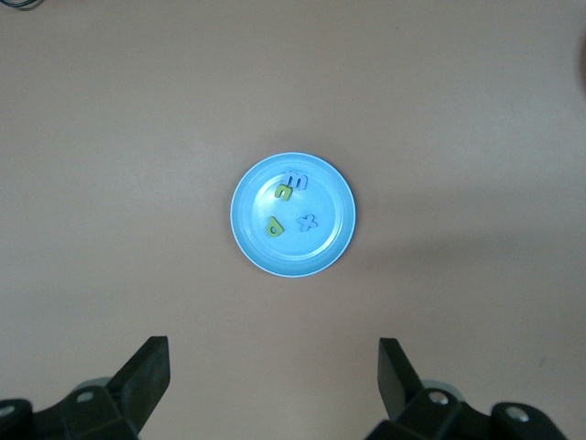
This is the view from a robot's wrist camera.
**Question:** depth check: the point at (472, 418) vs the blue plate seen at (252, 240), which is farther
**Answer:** The blue plate seen at (252, 240).

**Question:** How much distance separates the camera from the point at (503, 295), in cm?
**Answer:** Roughly 59.2 cm.

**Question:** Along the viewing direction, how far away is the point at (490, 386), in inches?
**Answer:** Roughly 24.0 in.

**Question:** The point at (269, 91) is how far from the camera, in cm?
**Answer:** Roughly 57.2 cm.

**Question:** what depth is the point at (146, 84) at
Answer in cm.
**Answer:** Roughly 58.0 cm.

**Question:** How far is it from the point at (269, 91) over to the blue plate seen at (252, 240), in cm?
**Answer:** Roughly 24.4 cm.

